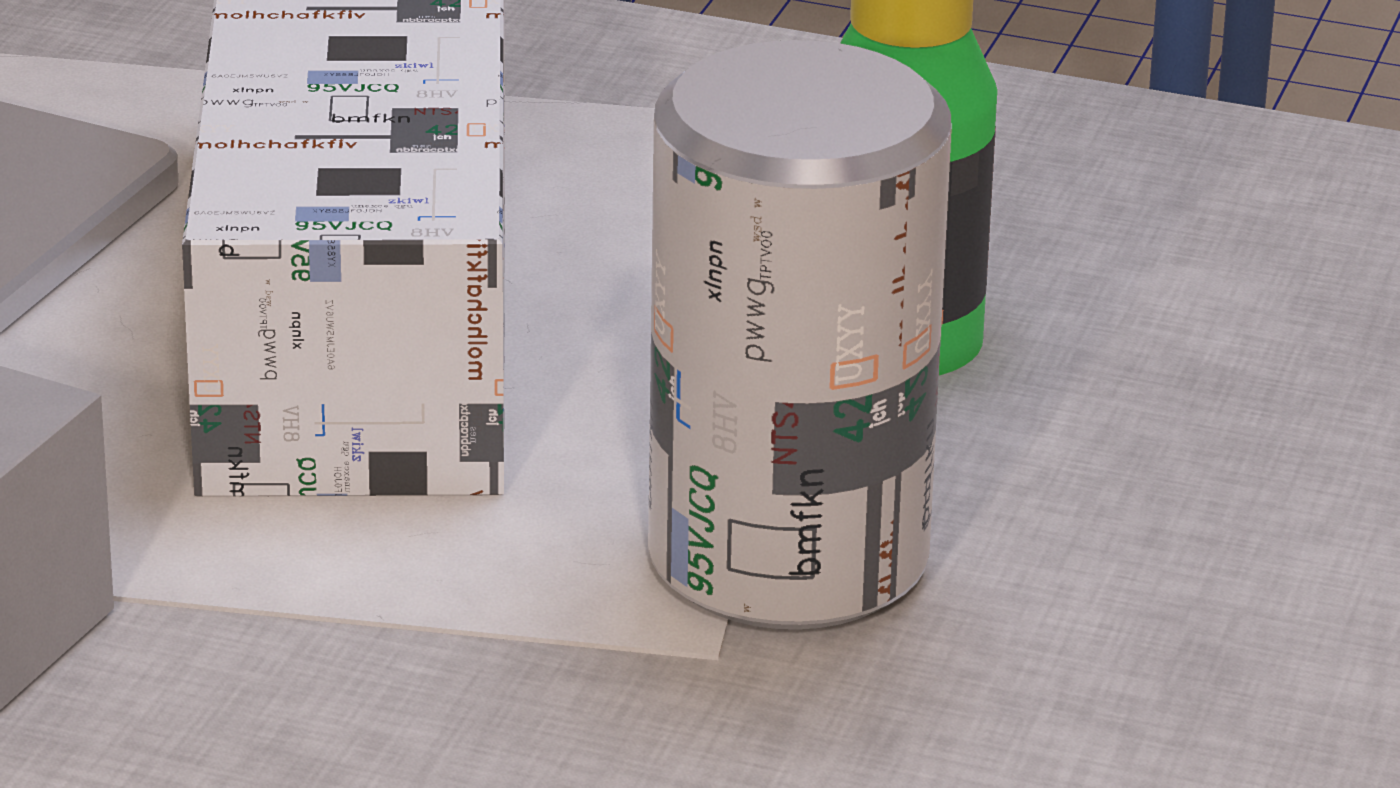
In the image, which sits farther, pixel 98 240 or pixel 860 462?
pixel 98 240

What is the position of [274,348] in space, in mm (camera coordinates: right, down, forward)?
(-100, -11, 1050)

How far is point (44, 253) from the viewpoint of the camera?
3.766ft

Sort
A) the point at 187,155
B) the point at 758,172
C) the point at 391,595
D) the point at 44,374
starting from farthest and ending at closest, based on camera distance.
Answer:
1. the point at 187,155
2. the point at 44,374
3. the point at 391,595
4. the point at 758,172

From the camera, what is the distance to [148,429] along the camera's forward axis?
3.600ft

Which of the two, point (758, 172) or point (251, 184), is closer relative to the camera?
point (758, 172)

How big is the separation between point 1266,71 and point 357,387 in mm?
1586

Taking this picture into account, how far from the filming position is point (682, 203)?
980 mm

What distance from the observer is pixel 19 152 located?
119.5 centimetres

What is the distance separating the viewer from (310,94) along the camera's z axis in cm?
110.0

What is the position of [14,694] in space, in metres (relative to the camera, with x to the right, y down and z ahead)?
(-0.153, 0.067, 0.996)

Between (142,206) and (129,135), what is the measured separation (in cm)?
2.8

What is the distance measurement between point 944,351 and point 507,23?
9.03 inches

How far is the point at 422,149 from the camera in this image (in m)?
1.08

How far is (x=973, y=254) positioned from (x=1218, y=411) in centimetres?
7.3

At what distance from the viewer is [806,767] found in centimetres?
98.2

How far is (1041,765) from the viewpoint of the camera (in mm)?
984
